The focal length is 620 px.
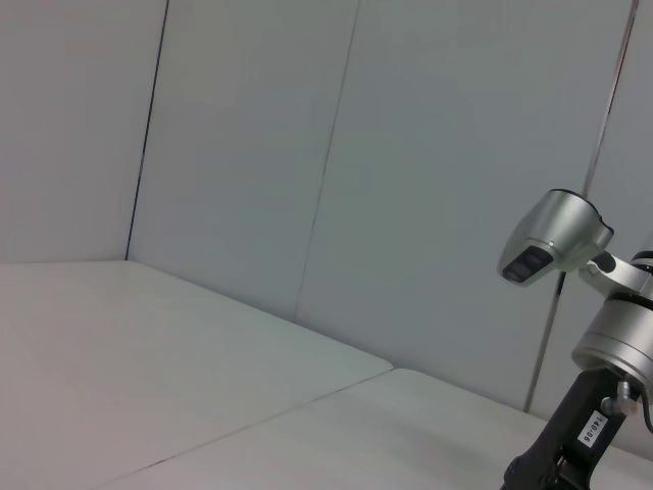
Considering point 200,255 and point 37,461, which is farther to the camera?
point 200,255

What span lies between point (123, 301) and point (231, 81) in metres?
0.390

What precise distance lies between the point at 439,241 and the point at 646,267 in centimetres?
36.2

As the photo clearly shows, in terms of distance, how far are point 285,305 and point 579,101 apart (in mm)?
499

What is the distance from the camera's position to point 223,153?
1.019 metres

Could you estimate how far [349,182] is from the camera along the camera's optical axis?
90.2cm

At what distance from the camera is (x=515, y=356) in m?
0.789

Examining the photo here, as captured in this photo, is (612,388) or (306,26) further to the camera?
(306,26)

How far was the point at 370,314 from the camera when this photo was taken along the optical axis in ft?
2.922

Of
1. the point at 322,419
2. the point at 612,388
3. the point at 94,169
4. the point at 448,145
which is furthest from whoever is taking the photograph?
the point at 94,169

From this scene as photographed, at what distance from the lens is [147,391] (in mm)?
609

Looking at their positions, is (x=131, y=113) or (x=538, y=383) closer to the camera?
(x=538, y=383)

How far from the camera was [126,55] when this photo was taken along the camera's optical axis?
3.417ft

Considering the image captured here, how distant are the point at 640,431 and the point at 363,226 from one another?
0.426 metres

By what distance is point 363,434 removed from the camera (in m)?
0.618

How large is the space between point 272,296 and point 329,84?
1.099 feet

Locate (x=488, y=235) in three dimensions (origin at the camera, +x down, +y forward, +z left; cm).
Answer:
(-1.7, 80.2, -21.7)

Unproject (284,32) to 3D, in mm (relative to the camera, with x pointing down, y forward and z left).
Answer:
(-330, 952, 54)

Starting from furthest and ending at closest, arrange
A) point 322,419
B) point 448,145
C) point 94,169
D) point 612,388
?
point 94,169 → point 448,145 → point 322,419 → point 612,388

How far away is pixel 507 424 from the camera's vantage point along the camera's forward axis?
2.394ft

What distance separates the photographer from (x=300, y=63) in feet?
3.078

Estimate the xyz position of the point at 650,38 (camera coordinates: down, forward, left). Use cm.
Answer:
(-23.6, 70.3, -37.1)

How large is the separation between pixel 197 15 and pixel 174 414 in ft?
2.352
